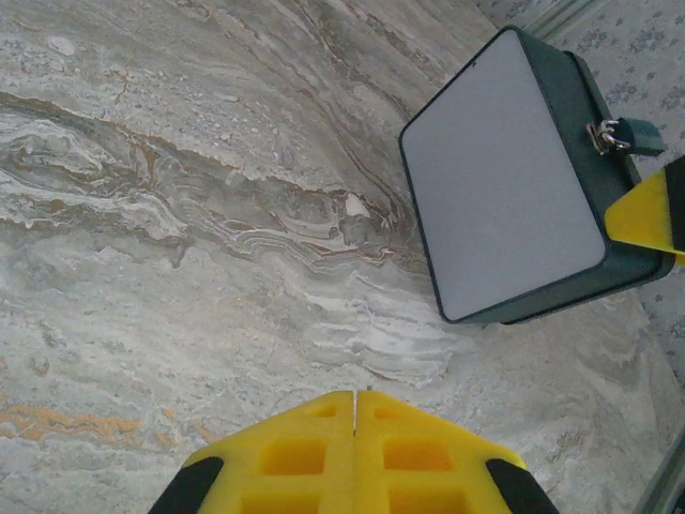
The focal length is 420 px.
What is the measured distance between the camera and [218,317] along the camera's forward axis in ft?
0.633

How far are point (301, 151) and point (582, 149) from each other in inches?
6.59

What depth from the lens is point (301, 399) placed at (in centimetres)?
20.4

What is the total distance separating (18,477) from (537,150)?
274 millimetres

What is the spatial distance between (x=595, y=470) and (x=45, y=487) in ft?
1.329

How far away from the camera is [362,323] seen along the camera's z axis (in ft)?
0.820

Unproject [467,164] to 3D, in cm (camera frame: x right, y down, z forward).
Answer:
(8.1, -6.4, 28.6)

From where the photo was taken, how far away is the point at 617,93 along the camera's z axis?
2.398ft

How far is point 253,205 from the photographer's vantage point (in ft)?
0.756

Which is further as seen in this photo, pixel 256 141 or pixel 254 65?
pixel 254 65

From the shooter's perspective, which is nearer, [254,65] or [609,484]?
[254,65]

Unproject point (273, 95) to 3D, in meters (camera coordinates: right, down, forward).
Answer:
(-0.049, -0.107, 0.276)

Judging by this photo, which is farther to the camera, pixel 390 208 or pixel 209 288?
pixel 390 208

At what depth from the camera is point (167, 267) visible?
0.610 feet

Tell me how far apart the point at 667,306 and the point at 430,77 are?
0.556 metres

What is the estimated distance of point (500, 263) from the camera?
0.262 metres

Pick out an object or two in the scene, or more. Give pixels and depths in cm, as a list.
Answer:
- dark box (503, 182): 26.2 cm

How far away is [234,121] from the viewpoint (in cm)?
24.5
